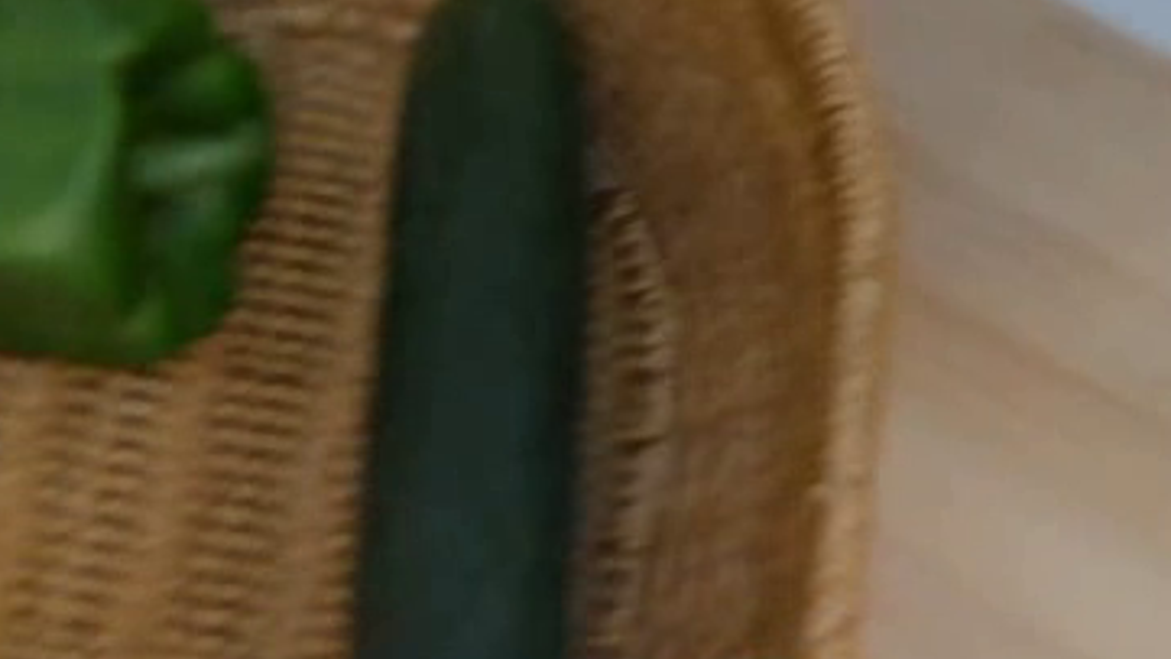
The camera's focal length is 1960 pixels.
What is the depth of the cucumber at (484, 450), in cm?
33.7
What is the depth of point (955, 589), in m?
0.375
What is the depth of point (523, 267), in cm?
35.1
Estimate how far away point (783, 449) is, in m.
0.347
